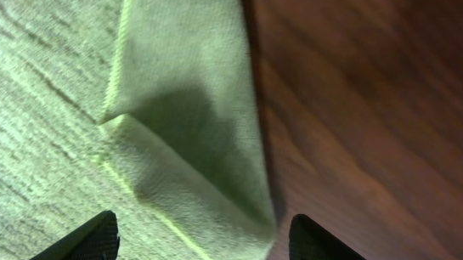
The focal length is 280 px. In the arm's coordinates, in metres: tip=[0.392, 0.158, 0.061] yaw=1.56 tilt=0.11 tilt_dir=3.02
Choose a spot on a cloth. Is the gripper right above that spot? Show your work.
Cloth: at (96, 119)
Going straight down, the gripper lands at: (201, 155)
Error right in the picture ~ -0.060 m
Error up in the picture ~ 0.021 m
Picture right, in the arm's axes = (cos(yaw), sin(yaw)) = (cos(1.56), sin(1.56)) = (0.011, 1.000)
Picture up, in the arm's axes = (-sin(yaw), cos(yaw)) = (-1.000, 0.011)
Move = error right * picture right + error up * picture up = -0.060 * (0.011, 1.000) + 0.021 * (-1.000, 0.011) = (-0.022, -0.060) m
Target = tip + move = (0.392, 0.158) + (-0.022, -0.060) = (0.370, 0.098) m
Length of the move = sqrt((-0.022)**2 + (-0.060)**2) = 0.064 m
Lined up (within 0.02 m)? 0.064 >= 0.02, so no
